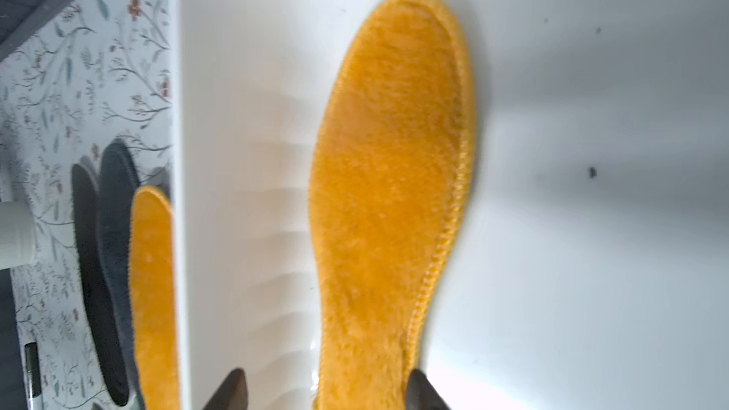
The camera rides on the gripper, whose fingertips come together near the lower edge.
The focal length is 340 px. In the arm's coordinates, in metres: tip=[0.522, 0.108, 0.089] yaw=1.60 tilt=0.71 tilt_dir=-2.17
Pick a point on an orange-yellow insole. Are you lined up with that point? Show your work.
Orange-yellow insole: at (395, 141)
Spot straight below the gripper: (409, 316)
Offset right in the image ~ -0.007 m
Offset up in the image ~ 0.069 m
Image right, in the arm's axes = (cos(yaw), sin(yaw)) = (cos(1.60), sin(1.60)) = (-0.029, 1.000)
Image up, in the arm's axes = (-sin(yaw), cos(yaw)) = (-1.000, -0.029)
Move = offset right * image right + offset up * image up = -0.007 * (-0.029, 1.000) + 0.069 * (-1.000, -0.029) = (-0.069, -0.009) m
New position = tip + move = (0.522, 0.108) + (-0.069, -0.009) = (0.453, 0.099) m
Length of the move = sqrt((-0.069)**2 + (-0.009)**2) = 0.070 m
Lined up (within 0.02 m)? 0.070 >= 0.02, so no
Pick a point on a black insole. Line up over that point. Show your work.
Black insole: at (98, 301)
Spot straight below the gripper: (409, 316)
Offset right in the image ~ -0.345 m
Offset up in the image ~ -0.073 m, after correcting for the viewing angle (in raw pixels, the point is above the landing spot)
Image right, in the arm's axes = (cos(yaw), sin(yaw)) = (cos(1.60), sin(1.60)) = (-0.029, 1.000)
Image up, in the arm's axes = (-sin(yaw), cos(yaw)) = (-1.000, -0.029)
Move = offset right * image right + offset up * image up = -0.345 * (-0.029, 1.000) + (-0.073) * (-1.000, -0.029) = (0.083, -0.343) m
New position = tip + move = (0.522, 0.108) + (0.083, -0.343) = (0.605, -0.235) m
Length of the move = sqrt(0.083**2 + (-0.343)**2) = 0.353 m
Already lined up (within 0.02 m)? 0.353 >= 0.02, so no
